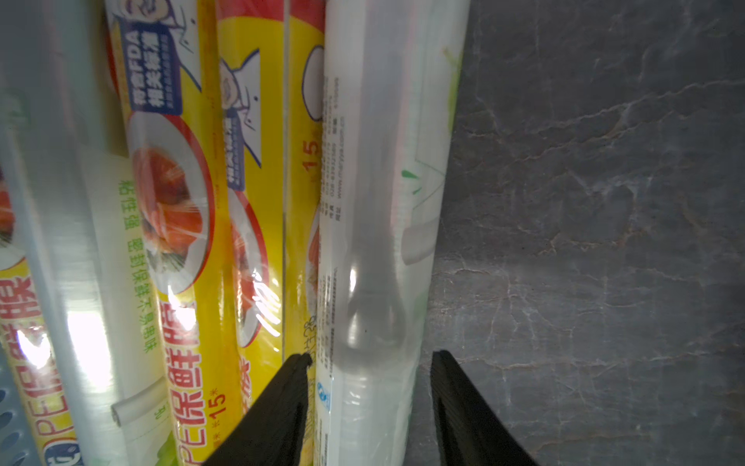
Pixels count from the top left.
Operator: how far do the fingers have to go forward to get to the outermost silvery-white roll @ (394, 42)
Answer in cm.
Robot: 2.8 centimetres
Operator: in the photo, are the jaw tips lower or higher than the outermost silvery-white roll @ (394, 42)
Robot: lower
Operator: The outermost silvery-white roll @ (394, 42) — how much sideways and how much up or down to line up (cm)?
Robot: 0.7 centimetres right, 9.9 centimetres up
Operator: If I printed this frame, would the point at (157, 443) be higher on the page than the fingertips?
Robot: no
